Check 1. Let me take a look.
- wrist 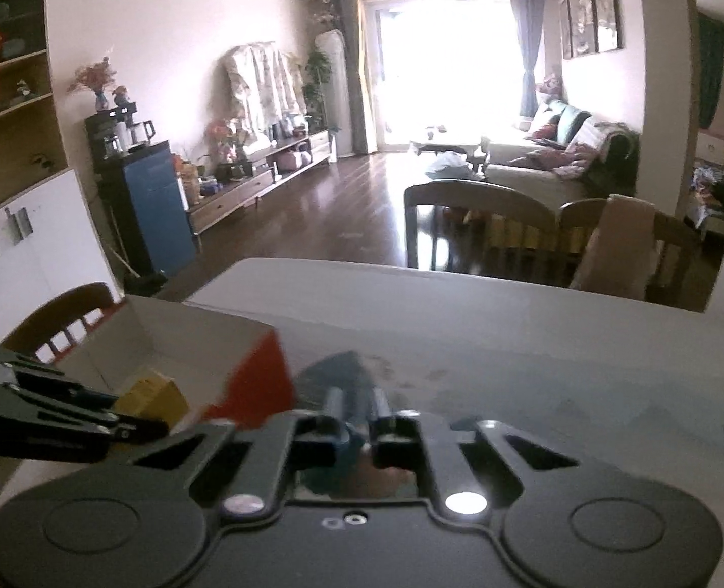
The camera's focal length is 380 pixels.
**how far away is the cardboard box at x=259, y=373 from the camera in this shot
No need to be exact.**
The z-distance from the camera to the cardboard box at x=259, y=373 is 0.4 meters.

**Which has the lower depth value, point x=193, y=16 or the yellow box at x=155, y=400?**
When point x=193, y=16 and the yellow box at x=155, y=400 are compared by distance to the camera, the closer is the yellow box at x=155, y=400.

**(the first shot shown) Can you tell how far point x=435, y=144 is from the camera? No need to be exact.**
Seen from the camera, point x=435, y=144 lies at a depth of 3.0 meters.

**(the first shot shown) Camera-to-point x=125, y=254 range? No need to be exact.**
The z-distance from the camera to point x=125, y=254 is 2.1 meters.

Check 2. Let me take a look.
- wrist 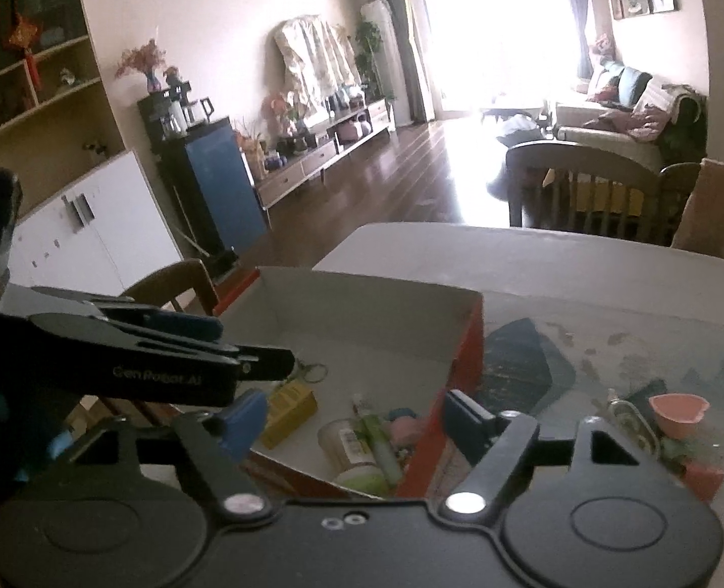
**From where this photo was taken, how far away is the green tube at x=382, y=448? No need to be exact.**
The distance between the camera and the green tube at x=382, y=448 comes out to 0.3 meters.

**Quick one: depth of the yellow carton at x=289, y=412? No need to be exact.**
The camera is separated from the yellow carton at x=289, y=412 by 0.4 meters.

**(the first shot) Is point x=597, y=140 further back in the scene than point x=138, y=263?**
No

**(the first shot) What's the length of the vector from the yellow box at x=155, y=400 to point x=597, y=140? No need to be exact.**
The estimated distance from point x=597, y=140 to the yellow box at x=155, y=400 is 2.2 meters.

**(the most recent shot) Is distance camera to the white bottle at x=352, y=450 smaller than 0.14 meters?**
No

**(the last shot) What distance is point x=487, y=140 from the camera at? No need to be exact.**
Looking through the camera, point x=487, y=140 is about 3.2 meters away.

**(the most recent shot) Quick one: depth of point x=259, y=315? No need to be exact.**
The estimated depth of point x=259, y=315 from the camera is 0.5 meters.

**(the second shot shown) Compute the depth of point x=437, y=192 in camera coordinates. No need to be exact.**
The camera is separated from point x=437, y=192 by 2.7 meters.

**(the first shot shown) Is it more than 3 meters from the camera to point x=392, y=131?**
Yes

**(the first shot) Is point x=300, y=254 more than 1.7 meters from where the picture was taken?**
Yes

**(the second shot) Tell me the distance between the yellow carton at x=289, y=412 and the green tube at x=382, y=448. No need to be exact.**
Between the yellow carton at x=289, y=412 and the green tube at x=382, y=448, the distance is 0.1 meters.

